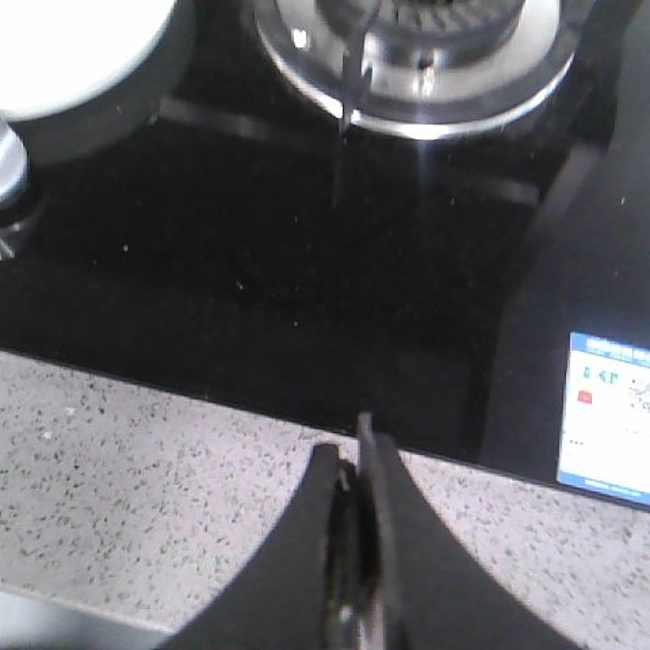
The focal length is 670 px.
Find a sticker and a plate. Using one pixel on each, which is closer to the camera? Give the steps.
Sticker: pixel (618, 415), depth ≈ 28.3 cm
Plate: pixel (22, 41), depth ≈ 33.6 cm
Depths: 28.3 < 33.6
Answer: sticker
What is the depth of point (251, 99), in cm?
33.6
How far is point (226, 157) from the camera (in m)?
0.321
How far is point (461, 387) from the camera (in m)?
0.283
